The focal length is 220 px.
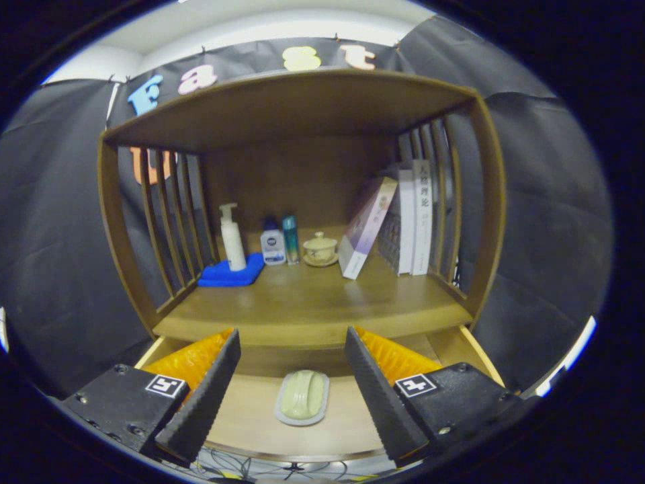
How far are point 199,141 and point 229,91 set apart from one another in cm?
23.8

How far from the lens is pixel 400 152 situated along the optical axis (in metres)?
0.49

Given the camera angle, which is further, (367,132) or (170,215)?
(367,132)

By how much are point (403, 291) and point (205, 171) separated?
0.59 meters

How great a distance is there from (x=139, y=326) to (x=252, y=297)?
3.392 ft

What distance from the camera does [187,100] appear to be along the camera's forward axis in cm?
18.4

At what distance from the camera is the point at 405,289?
380mm

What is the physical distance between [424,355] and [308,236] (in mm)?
435

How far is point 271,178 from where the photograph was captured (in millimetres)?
526

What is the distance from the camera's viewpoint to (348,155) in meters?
0.52

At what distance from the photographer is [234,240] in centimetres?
49.6

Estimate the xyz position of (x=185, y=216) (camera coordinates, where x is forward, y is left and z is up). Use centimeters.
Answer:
(44.6, 33.0, 7.4)

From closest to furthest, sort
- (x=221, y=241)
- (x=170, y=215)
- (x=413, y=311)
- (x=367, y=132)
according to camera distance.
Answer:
(x=413, y=311) → (x=170, y=215) → (x=367, y=132) → (x=221, y=241)

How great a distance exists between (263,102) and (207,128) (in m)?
0.14

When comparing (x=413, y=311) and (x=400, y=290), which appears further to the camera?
(x=400, y=290)

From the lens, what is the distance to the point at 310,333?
28.1 cm

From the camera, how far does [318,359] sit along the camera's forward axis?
0.35 meters

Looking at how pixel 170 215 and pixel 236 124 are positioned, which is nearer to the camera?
pixel 236 124

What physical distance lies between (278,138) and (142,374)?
1.849 feet

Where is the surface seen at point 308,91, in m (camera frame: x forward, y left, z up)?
(0.235, 0.009, 0.248)

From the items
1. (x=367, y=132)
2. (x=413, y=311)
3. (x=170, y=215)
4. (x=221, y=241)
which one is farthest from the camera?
(x=221, y=241)

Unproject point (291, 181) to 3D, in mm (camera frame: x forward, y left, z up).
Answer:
(531, 77, 177)

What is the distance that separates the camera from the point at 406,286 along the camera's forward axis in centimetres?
39.3
